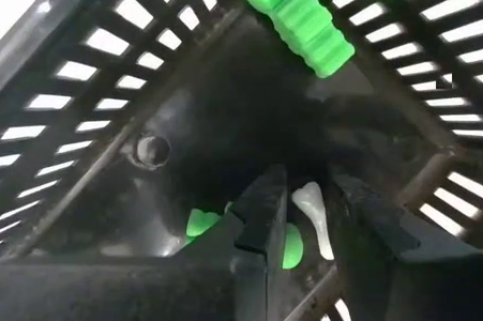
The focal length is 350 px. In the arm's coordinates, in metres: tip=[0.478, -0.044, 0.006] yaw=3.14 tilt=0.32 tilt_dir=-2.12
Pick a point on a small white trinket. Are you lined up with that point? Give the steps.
Small white trinket: pixel (310, 213)
Going straight down, the gripper lands at: (312, 184)
Gap right in the picture ≈ -0.002 m
Gap up in the picture ≈ -0.008 m
Picture right, in the arm's axes = (cos(yaw), sin(yaw)) = (cos(3.14), sin(3.14)) = (-1.000, 0.002)
Picture up, in the arm's axes = (-sin(yaw), cos(yaw)) = (-0.002, -1.000)
Move = gap right × picture right + gap up × picture up = -0.002 × (-1.000, 0.002) + (-0.008) × (-0.002, -1.000) = (0.002, 0.008) m
Goal = tip + move = (0.478, -0.044) + (0.002, 0.008) = (0.480, -0.036) m
Distance to move = √(0.002² + 0.008²) = 0.008 m
Lined up (within 0.02 m)? 0.008 < 0.02, so yes
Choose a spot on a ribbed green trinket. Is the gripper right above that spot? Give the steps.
Ribbed green trinket: pixel (297, 15)
Going straight down, the gripper lands at: (312, 184)
Gap right in the picture ≈ -0.009 m
Gap up in the picture ≈ 0.048 m
Picture right, in the arm's axes = (cos(yaw), sin(yaw)) = (cos(3.14), sin(3.14)) = (-1.000, 0.002)
Picture up, in the arm's axes = (-sin(yaw), cos(yaw)) = (-0.002, -1.000)
Move = gap right × picture right + gap up × picture up = -0.009 × (-1.000, 0.002) + 0.048 × (-0.002, -1.000) = (0.009, -0.048) m
Goal = tip + move = (0.478, -0.044) + (0.009, -0.048) = (0.487, -0.092) m
Distance to move = √(0.009² + (-0.048)²) = 0.049 m
Lined up (within 0.02 m)? 0.049 ≥ 0.02, so no
